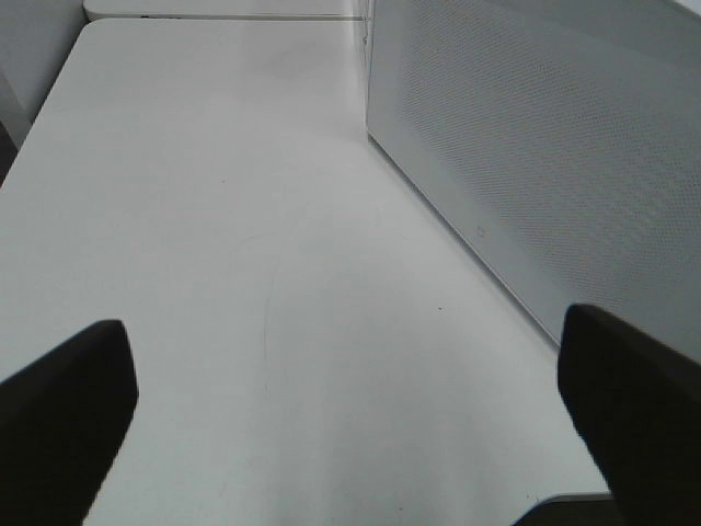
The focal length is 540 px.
Say which is more distant from the camera: the spot at pixel (52, 264) or the spot at pixel (612, 287). -> The spot at pixel (52, 264)
Range to the spot at pixel (295, 374)? -> 0.379 m
The spot at pixel (512, 253) vs the spot at pixel (569, 249), which is nearer the lens? -> The spot at pixel (569, 249)
How far back from the lens is the spot at pixel (30, 64)? -> 0.575 m
Not the pixel distance, the real one: how far is the spot at pixel (52, 264) from the spot at pixel (612, 287)? -> 0.410 m
Give the depth of the spot at pixel (298, 444) relative to the camera. -> 0.347 m
